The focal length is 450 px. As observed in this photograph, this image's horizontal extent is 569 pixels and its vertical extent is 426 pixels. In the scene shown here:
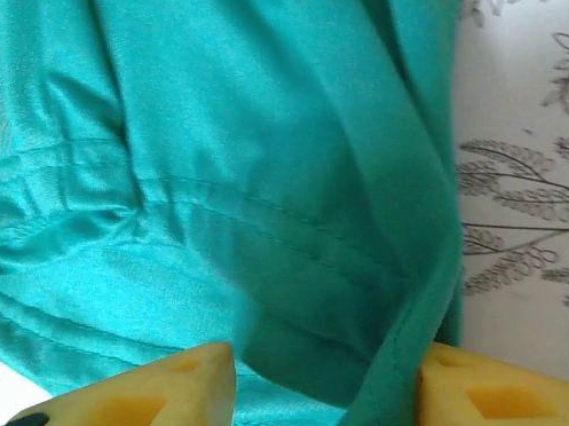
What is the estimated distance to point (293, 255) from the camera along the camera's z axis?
10.4 centimetres

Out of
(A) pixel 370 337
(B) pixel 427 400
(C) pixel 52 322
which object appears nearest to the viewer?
(B) pixel 427 400

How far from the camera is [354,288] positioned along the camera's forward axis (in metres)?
0.10

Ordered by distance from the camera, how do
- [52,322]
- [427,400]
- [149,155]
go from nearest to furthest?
[427,400]
[149,155]
[52,322]

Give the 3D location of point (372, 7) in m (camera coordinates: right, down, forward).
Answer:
(0.018, -0.043, 0.089)

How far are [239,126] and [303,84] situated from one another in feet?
0.06

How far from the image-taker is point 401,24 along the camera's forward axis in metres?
0.09

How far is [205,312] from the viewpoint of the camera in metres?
0.13

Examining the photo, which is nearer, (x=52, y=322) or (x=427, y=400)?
(x=427, y=400)

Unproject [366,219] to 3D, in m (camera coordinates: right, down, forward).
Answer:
(0.018, 0.001, 0.097)

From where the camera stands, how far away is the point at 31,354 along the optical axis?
6.25 inches

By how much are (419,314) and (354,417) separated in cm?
2.3

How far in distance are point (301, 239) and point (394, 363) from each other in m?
0.03

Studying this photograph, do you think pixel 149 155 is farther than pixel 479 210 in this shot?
Yes

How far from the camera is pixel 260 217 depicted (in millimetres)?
106

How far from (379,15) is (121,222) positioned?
0.09m

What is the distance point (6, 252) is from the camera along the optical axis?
15.3 centimetres

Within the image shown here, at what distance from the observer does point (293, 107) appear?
4.02 inches

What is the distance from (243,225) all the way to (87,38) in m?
0.07

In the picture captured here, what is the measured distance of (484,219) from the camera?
9.3cm

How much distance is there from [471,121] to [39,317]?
15.2cm

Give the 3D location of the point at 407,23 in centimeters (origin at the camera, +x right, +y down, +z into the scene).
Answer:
(2.4, -3.8, 8.6)
